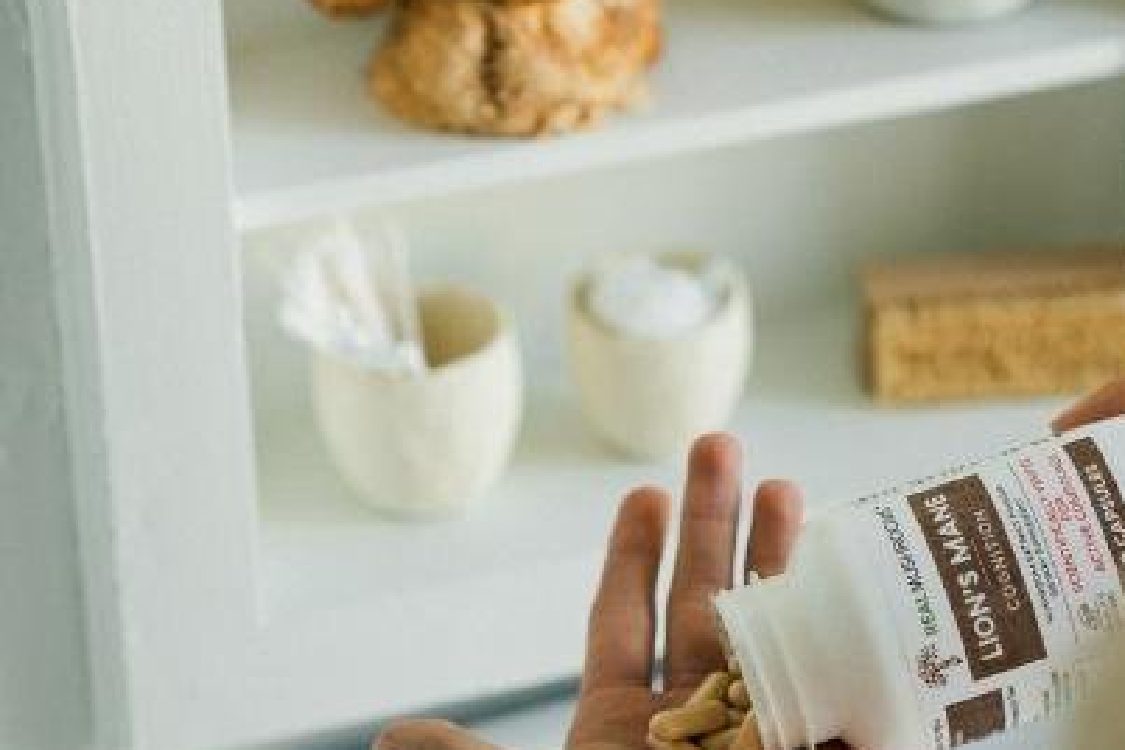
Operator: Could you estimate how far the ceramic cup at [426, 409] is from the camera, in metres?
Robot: Close to 1.483 metres.
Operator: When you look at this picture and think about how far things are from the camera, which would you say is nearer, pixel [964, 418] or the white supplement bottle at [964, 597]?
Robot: The white supplement bottle at [964, 597] is the nearer one.
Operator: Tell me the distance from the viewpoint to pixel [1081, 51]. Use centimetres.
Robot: Close to 148.7 centimetres.
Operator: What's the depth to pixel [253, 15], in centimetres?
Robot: The camera is 150.2 centimetres from pixel [253, 15].
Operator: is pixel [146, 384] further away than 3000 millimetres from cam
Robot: nope
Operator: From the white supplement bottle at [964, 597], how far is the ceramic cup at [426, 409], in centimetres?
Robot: It comes to 40.5 centimetres.
